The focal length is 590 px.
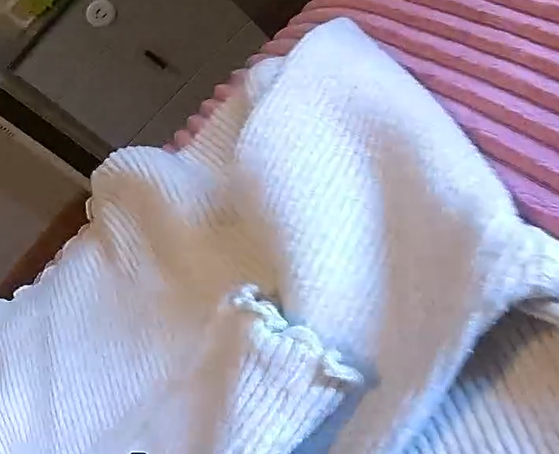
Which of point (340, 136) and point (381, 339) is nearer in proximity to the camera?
point (381, 339)

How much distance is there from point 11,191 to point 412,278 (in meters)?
1.683

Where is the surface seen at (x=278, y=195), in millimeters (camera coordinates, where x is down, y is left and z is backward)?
(-10, 0, -182)

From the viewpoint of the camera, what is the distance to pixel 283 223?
0.584 feet

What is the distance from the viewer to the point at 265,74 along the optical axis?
259 mm

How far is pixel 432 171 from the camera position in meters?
0.159

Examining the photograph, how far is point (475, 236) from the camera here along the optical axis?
0.136 meters

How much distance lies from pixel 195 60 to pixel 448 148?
1.080m

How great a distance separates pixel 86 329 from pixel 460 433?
7.79 inches

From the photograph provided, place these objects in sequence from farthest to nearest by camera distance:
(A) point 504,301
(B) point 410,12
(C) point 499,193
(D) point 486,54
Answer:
(B) point 410,12 → (D) point 486,54 → (C) point 499,193 → (A) point 504,301

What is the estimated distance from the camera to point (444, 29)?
224 mm

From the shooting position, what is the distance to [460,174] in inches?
6.12

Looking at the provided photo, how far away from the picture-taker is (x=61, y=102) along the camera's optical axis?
111.0 cm

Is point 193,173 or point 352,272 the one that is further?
point 193,173

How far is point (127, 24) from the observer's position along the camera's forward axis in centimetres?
108.4

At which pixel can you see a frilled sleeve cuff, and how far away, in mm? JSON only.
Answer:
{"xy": [281, 351], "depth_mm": 135}

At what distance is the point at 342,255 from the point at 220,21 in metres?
1.085

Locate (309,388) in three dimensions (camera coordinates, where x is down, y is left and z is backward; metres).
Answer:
(0.036, -0.007, -0.129)
